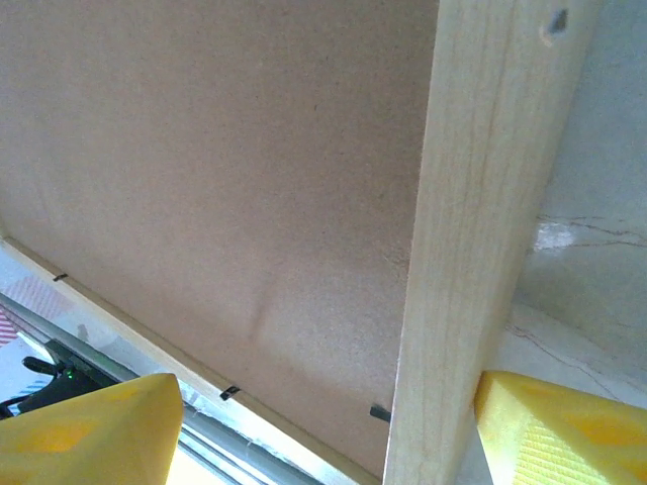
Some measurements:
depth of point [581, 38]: 0.059 m
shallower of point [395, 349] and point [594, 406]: point [594, 406]
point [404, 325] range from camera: 0.093 m
